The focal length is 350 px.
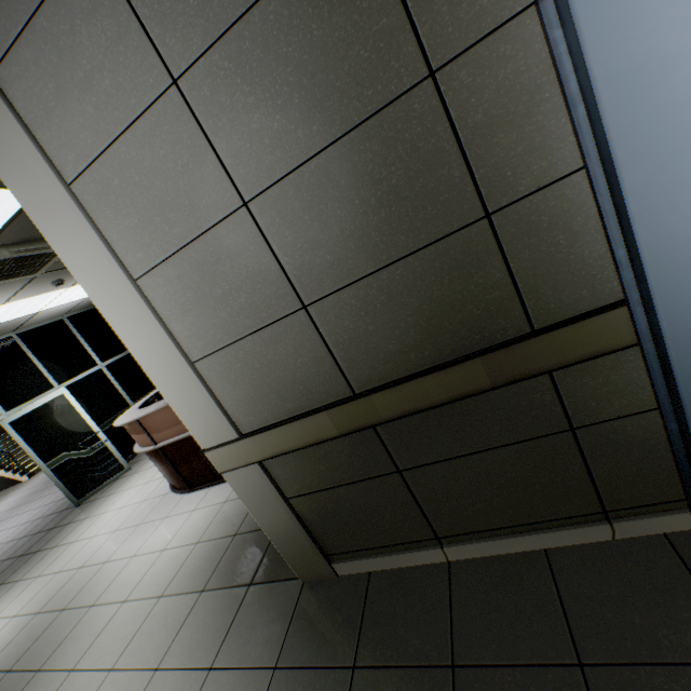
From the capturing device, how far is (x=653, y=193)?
935mm

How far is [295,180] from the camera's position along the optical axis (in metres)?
1.35

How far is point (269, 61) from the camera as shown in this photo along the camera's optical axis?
1208 millimetres

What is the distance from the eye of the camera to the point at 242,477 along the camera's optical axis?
2.04m

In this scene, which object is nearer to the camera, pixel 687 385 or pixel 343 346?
pixel 687 385

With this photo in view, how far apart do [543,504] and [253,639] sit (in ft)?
6.17

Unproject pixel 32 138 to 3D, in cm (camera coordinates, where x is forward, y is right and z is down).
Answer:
(151, -136, -90)

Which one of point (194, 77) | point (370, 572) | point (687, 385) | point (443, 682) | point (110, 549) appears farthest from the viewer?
point (110, 549)

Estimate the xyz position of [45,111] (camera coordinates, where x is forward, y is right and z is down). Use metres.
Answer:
(1.47, -1.27, -0.99)

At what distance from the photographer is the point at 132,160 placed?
146 centimetres

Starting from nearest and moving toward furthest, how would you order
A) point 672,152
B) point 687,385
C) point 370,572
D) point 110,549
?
point 672,152
point 687,385
point 370,572
point 110,549

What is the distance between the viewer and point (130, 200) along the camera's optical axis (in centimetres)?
154

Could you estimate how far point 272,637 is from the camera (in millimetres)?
2051

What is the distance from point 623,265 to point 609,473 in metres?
0.99

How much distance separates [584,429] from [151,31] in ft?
7.52

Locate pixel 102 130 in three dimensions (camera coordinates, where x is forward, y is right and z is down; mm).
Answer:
(1443, -1017, -900)

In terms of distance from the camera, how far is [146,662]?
2.36m

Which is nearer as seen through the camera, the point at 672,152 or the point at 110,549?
the point at 672,152

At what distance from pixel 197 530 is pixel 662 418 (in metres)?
3.88

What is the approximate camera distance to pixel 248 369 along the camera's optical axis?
1759 mm

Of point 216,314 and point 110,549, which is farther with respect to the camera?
point 110,549

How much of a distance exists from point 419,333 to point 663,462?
116cm

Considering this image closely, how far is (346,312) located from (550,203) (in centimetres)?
84
